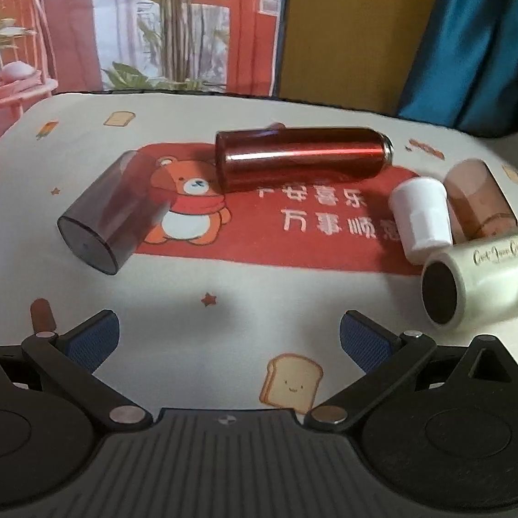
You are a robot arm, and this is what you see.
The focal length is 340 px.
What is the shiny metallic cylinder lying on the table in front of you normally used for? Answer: It looks like a flask, which is normally used for holding drinks.
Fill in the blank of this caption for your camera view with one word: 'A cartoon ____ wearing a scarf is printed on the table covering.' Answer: bear
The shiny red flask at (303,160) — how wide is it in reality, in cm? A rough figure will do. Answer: 6 centimeters
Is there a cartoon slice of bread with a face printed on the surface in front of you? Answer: Yes, there is.
